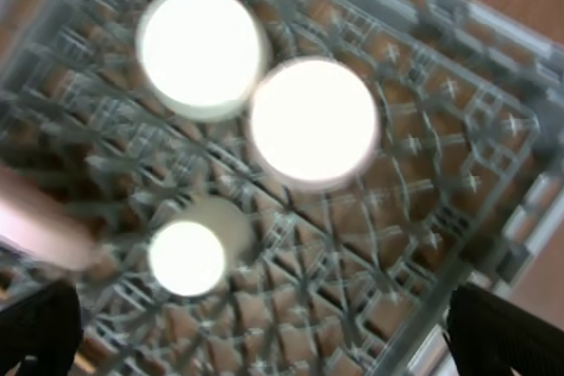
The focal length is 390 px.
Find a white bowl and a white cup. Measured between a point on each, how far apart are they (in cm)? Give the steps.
White bowl: pixel (201, 49), depth: about 31.4 cm
White cup: pixel (315, 124), depth: about 30.1 cm
Gap across the image: about 11.0 cm
Depth gap = 31.4 - 30.1 = 1.3 cm
Total distance = sqrt(gap across the image^2 + depth gap^2) = sqrt(11.0^2 + 1.3^2) = 11.1 cm
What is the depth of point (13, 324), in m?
0.07
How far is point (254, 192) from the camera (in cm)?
39.4
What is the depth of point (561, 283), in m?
0.36
